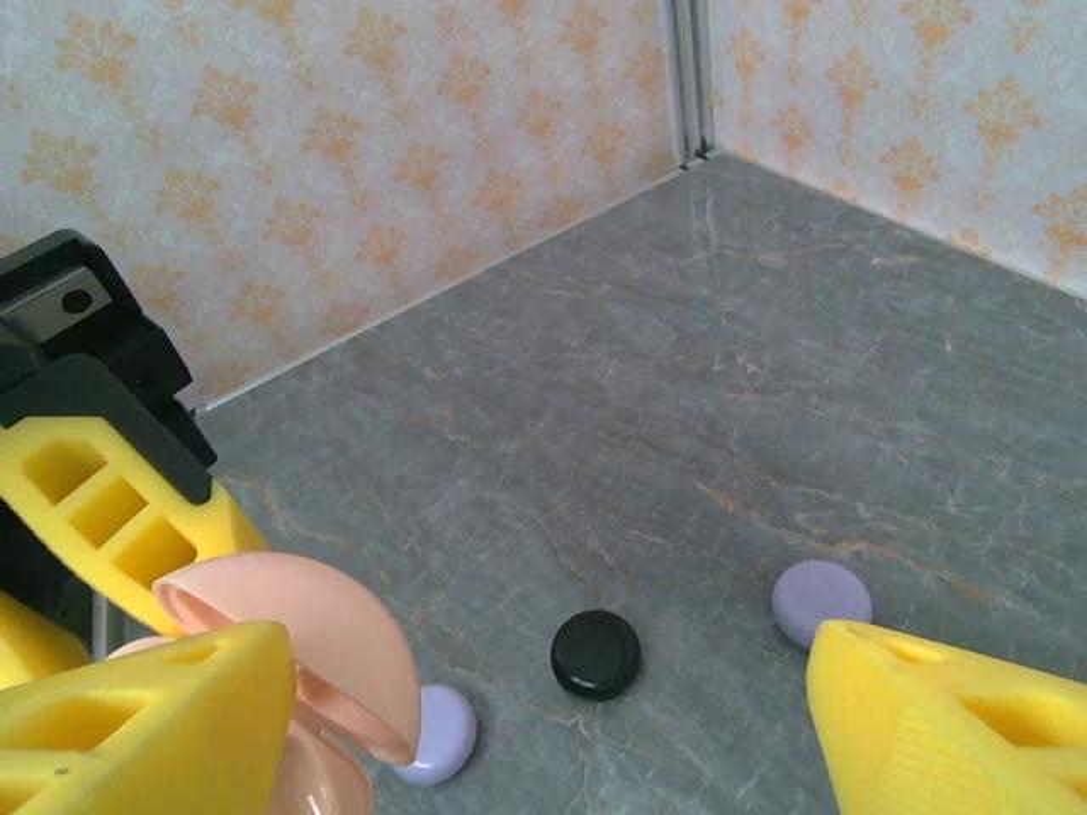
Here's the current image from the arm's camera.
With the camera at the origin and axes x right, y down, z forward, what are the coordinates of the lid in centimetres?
[-3.4, 3.5, 9.9]
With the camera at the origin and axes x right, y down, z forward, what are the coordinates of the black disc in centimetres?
[2.5, 13.4, 35.2]
